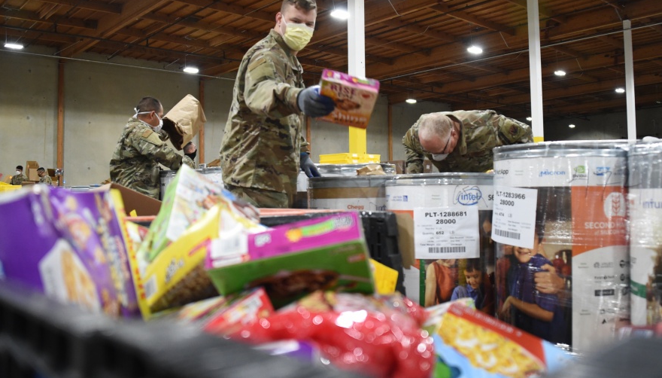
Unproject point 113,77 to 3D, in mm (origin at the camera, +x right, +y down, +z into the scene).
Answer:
(-4886, -2499, 12073)

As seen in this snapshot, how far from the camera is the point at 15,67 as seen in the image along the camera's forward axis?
11.0 metres

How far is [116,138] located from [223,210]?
12044 mm

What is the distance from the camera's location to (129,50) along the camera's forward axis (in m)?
11.7

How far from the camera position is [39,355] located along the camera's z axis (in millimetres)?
498

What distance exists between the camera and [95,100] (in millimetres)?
11772

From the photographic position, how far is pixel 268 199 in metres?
2.63

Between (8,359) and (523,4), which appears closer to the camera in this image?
(8,359)

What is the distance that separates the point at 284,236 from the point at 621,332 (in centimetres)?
85

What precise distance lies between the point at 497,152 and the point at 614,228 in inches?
14.3

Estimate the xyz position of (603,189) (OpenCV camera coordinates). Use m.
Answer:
(0.66, 0.00, 1.26)

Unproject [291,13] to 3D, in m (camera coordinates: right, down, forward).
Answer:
(-0.20, -0.89, 2.70)

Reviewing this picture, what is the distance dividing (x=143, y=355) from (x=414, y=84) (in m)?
15.5

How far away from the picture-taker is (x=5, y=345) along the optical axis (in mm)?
545

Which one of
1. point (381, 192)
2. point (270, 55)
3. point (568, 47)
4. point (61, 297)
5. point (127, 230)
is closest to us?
point (61, 297)

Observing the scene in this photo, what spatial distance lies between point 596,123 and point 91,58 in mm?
17695

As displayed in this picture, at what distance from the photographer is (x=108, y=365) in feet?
1.41

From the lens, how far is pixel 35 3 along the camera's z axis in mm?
9071

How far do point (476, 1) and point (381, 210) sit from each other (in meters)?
7.96

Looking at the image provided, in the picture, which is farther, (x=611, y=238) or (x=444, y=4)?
(x=444, y=4)

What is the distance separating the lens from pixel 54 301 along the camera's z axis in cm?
53

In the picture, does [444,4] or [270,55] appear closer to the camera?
[270,55]

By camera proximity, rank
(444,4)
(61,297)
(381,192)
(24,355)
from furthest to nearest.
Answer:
(444,4) → (381,192) → (61,297) → (24,355)
